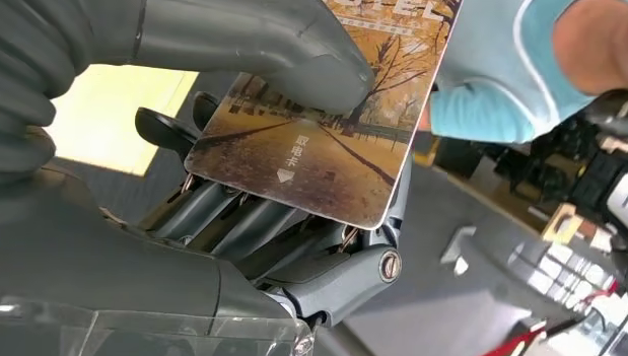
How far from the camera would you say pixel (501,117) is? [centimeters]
65.8 centimeters
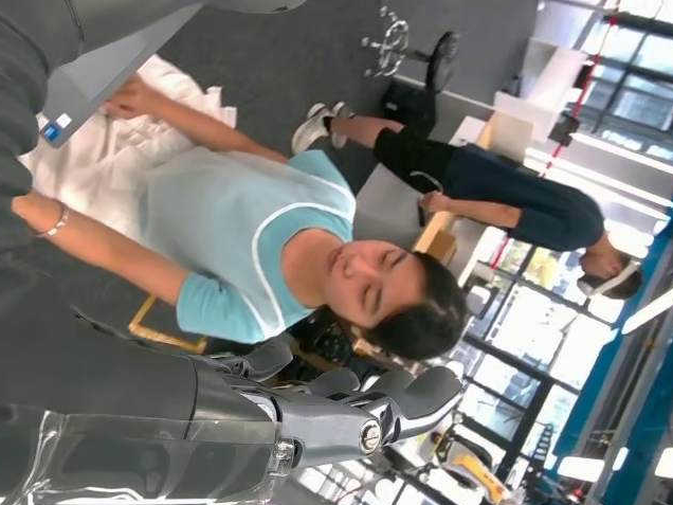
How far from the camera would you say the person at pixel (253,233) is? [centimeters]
82.8 centimeters
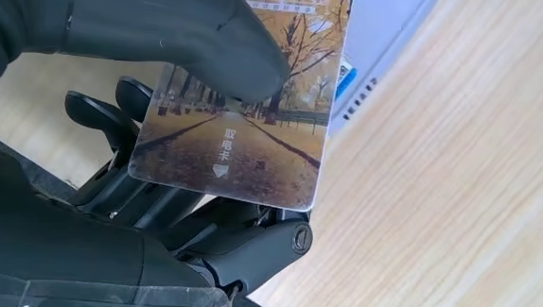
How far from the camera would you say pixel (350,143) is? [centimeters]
19.9 centimeters
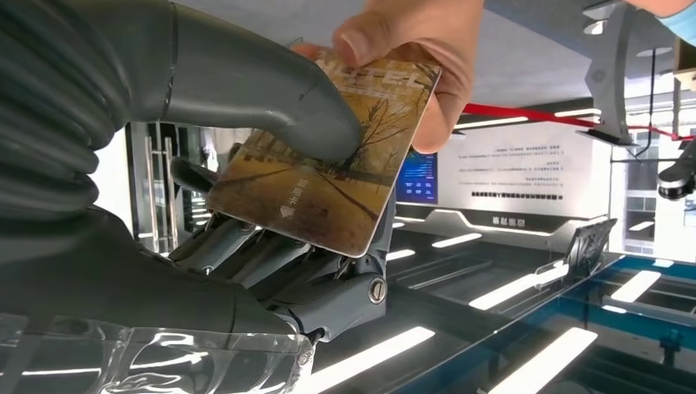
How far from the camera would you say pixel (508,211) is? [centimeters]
709.6 centimeters
